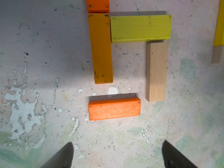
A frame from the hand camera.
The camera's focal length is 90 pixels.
So which is further, the bottom orange bar near (x=114, y=108) or the darker orange bar near (x=102, y=48)?
=> bottom orange bar
camera distance: the point at (x=102, y=120) less than the tan bar near (x=156, y=71)?
=> No
Find the distance between the point at (x=158, y=150) and the camera. Use cm. Digits only.
=> 20
Which is the more faraway one, the point at (x=213, y=149) or the point at (x=156, y=88)?
=> point at (x=213, y=149)
How far from the camera would you say the point at (x=11, y=115) is, in cm? Digits only.
=> 16
